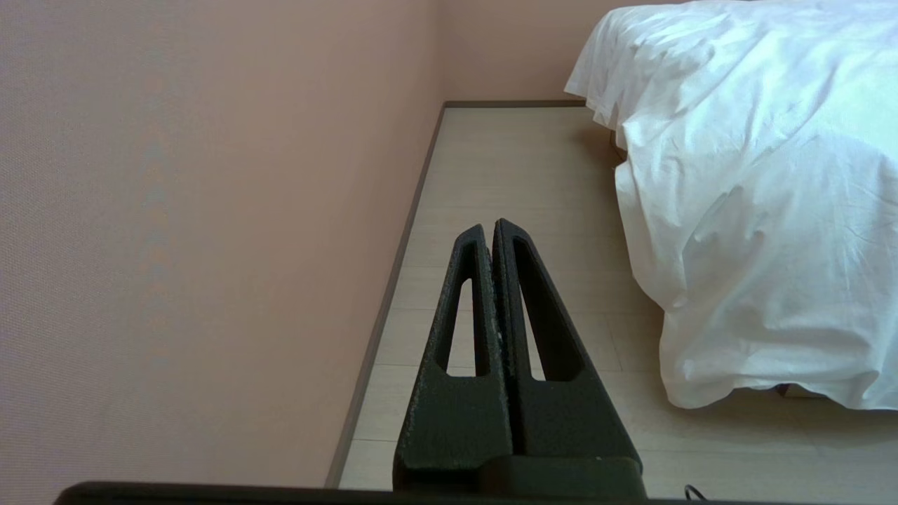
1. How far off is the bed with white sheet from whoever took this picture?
63.5 centimetres.
